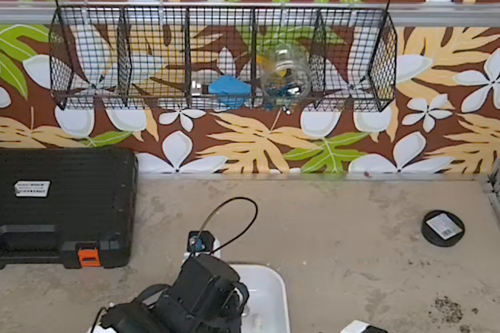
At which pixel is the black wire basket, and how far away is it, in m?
(165, 46), 1.010 m
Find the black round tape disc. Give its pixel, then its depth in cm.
(441, 227), 112.7 cm
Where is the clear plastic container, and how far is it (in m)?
(286, 75), 1.000 m
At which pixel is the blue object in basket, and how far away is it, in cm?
(229, 90), 95.9 cm
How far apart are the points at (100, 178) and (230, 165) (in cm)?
29.5
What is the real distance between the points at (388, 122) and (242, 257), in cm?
42.1
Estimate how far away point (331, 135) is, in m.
1.19
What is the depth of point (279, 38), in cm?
97.3
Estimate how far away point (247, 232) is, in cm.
69.3
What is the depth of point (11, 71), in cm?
106.1
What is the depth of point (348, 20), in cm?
94.8
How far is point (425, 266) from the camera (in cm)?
108.8
